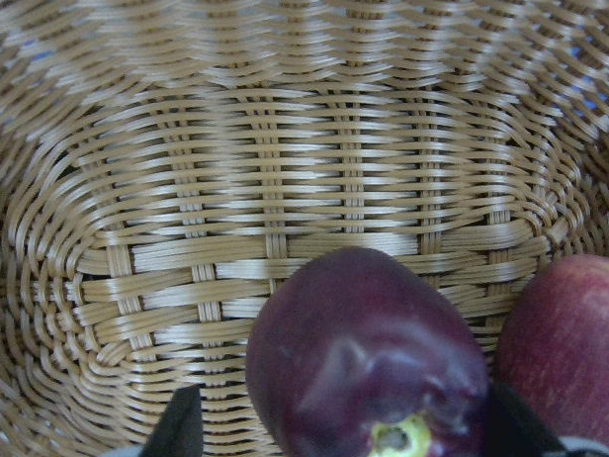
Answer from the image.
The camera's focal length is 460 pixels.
Query: Checking: how far is the point at (555, 391) from my camera right now (cm)? Round it. Leave out the unit.
Result: 16
Query: I want to know how far the point at (43, 142) is from the point at (49, 275). Use cm. Round it. Leave out the unit.
Result: 5
Query: Of the point at (593, 45) and the point at (485, 186), is the latter farther from the camera? Return a boolean.
Result: true
